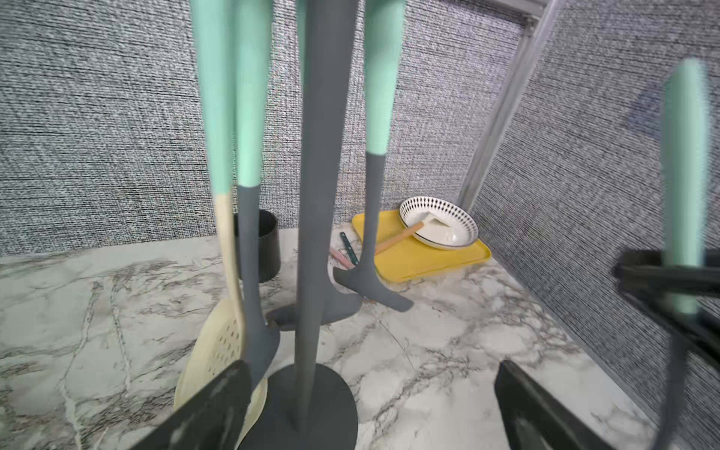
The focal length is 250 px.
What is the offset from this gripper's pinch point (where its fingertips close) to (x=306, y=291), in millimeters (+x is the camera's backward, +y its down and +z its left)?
(-65, -13, 39)

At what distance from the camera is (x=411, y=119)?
0.57 m

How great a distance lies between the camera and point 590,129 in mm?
471

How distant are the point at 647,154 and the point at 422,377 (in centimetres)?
49.0

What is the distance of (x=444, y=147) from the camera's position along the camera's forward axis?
25.09 inches

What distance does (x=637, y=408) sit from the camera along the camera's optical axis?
0.38 meters

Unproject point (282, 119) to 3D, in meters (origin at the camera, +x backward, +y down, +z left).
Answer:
(-0.470, -0.193, 0.160)

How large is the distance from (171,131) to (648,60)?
78.9 centimetres

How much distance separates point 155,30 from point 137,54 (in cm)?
4.5

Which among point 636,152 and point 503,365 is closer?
point 503,365

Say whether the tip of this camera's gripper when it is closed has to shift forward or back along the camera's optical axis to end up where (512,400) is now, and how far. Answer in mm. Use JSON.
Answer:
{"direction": "back", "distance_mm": 25}

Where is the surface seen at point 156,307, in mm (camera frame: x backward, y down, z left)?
(-376, 109, 316)

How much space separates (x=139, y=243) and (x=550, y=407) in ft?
1.97

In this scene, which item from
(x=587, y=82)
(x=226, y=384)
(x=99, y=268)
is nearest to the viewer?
(x=226, y=384)

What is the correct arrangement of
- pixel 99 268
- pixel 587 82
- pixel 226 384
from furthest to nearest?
pixel 587 82, pixel 99 268, pixel 226 384

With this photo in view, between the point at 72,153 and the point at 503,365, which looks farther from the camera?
the point at 72,153

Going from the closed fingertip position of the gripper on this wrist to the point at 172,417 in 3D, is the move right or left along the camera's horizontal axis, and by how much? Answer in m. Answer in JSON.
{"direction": "left", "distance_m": 0.051}

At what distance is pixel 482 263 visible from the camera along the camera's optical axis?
0.58 m

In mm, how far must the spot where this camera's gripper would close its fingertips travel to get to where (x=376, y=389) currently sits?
291

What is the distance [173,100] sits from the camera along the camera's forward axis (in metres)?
0.41

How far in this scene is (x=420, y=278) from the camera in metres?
0.51

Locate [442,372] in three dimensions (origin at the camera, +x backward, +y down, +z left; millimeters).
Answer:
(-376, 200, -111)

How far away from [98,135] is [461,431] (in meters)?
0.68

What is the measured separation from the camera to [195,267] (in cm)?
43.8

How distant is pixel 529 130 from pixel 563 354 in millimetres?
437

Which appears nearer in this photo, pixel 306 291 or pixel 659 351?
pixel 306 291

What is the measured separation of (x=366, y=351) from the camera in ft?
1.24
